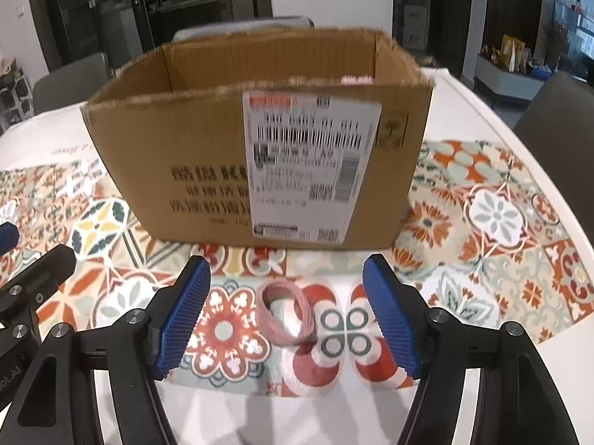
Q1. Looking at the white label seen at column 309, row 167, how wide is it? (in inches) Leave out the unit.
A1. 2.9

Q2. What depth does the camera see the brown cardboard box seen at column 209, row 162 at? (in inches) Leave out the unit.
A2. 6.9

